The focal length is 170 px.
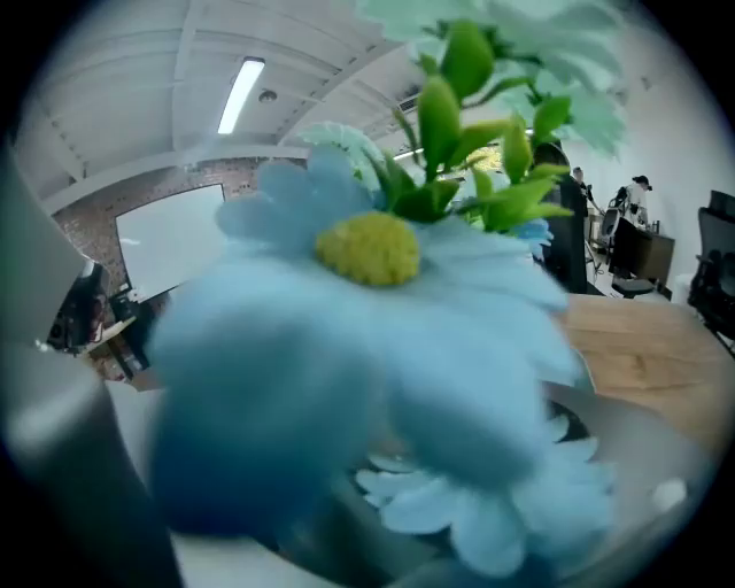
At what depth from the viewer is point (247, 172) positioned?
2154mm

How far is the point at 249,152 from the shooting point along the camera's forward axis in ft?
6.787

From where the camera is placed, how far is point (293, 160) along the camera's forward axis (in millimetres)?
2706
